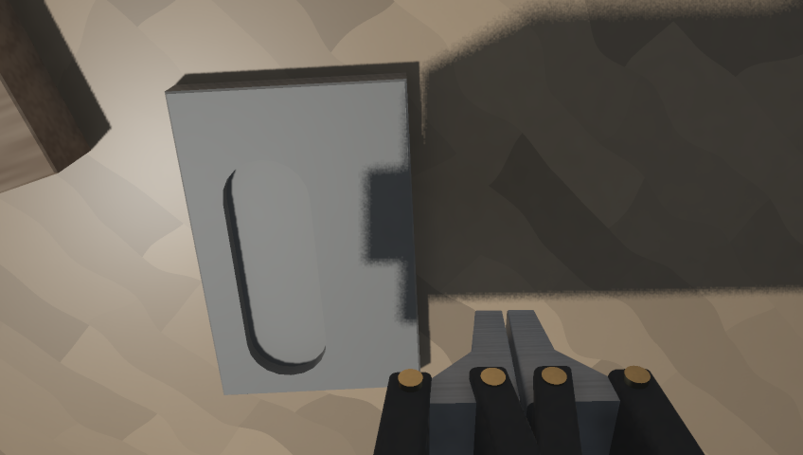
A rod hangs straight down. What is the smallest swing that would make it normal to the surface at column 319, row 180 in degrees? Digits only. 0
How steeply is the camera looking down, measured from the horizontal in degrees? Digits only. 66
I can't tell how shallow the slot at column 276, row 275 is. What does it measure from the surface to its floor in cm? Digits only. 0.4
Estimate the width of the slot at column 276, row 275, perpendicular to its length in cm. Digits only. 2.2
